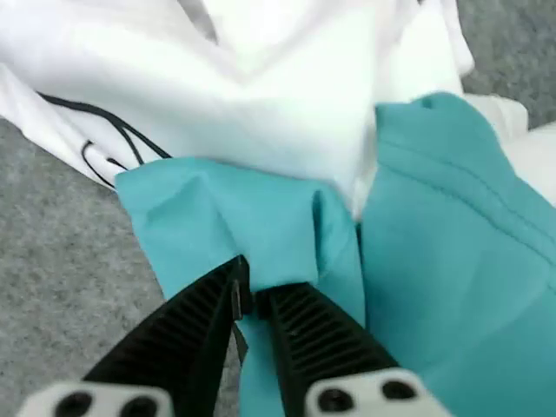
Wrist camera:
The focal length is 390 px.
> Estimate the real-world distance between the spot at [265, 269] and the spot at [126, 365]. In centimeters, please.
about 5.1cm
> Estimate the real-world distance between the spot at [327, 331] and the spot at [354, 377]. In centimeters, please.
about 1.8cm
> Estimate the real-world distance between the spot at [310, 341] and the spot at [393, 380]. In centimeters, please.
about 2.2cm
> Depth of the spot at [126, 365] from the viewer? In centimeters, please.
about 8.4cm
> Which is at a greater distance from the camera, the spot at [354, 377] or the spot at [265, 269]?
the spot at [265, 269]
> Determine whether the spot at [327, 331] or the spot at [335, 387] is closer to the camera.
the spot at [335, 387]
> I'd like the distance from the camera to the spot at [310, 341]. In centimeters, please.
about 9.3cm
> What's the distance from my viewpoint to the spot at [393, 380]? In centimeters, please.
about 7.7cm
